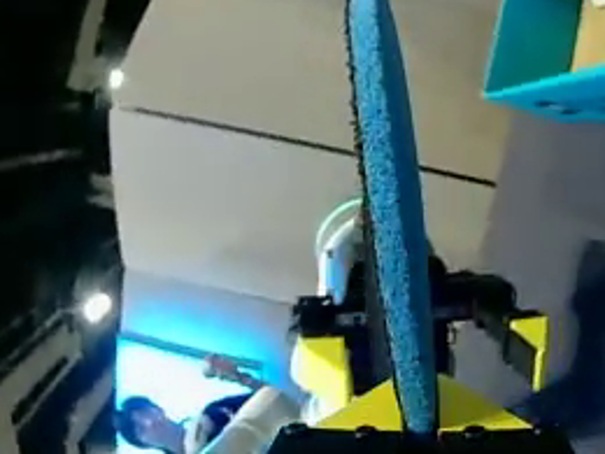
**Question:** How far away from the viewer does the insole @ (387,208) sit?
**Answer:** About 3 inches.

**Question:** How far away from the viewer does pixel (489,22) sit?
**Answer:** About 69 inches.

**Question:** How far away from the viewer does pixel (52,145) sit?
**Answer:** About 190 inches.

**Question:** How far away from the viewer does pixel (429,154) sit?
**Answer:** About 65 inches.

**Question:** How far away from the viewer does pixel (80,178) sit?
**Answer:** About 210 inches.

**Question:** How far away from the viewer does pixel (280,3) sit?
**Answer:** About 68 inches.

